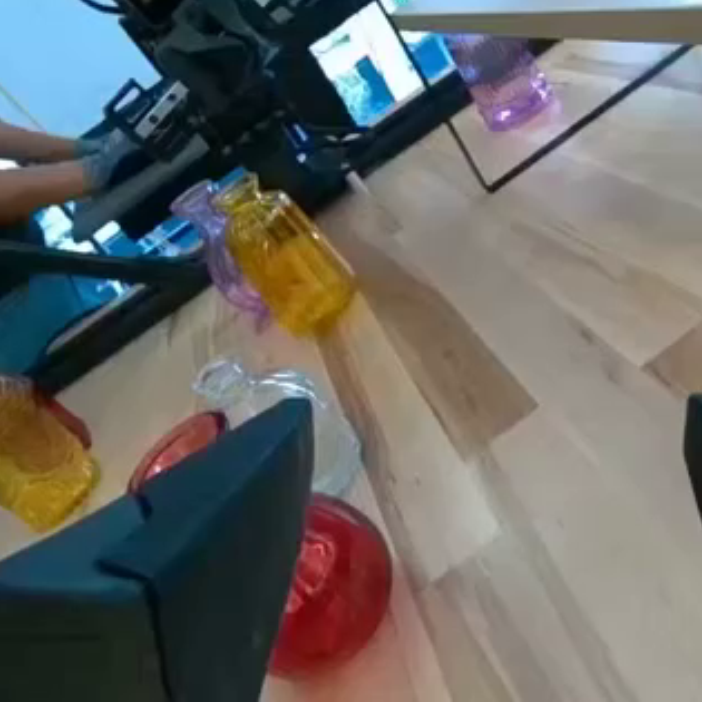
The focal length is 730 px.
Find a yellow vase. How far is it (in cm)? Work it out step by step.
Location: (295, 268)
Edges: (231, 185), (331, 319)
Apparent size = sqrt((331 - 231)**2 + (319 - 185)**2) = 167 px
Physical size ~ 11.6 cm
Depth = focal length * physical size / apparent size = 730 * 11.6 / 167 = 50.7 cm
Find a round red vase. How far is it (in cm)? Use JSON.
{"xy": [339, 593], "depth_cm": 26.5}
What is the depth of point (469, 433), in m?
0.346
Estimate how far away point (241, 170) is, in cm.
71.6
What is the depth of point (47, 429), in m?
0.507
